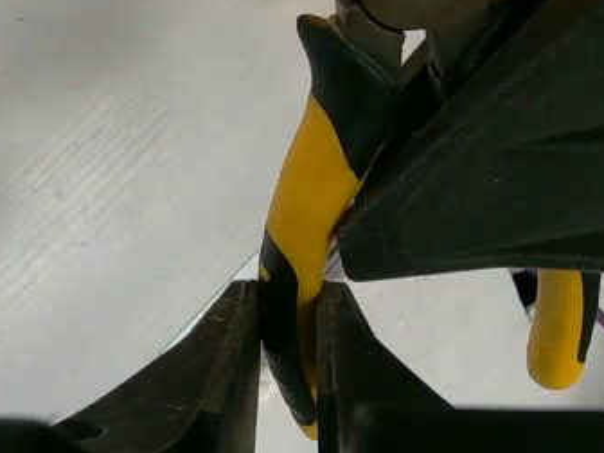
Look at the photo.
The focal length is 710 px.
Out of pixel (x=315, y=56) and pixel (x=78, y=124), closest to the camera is pixel (x=315, y=56).
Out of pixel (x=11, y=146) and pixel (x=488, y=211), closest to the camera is pixel (x=488, y=211).
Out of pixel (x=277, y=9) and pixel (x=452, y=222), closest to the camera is pixel (x=452, y=222).
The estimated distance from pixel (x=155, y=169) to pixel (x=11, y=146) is 54 mm.
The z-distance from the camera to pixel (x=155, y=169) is 276 mm.
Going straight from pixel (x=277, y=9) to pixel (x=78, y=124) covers 98 mm.
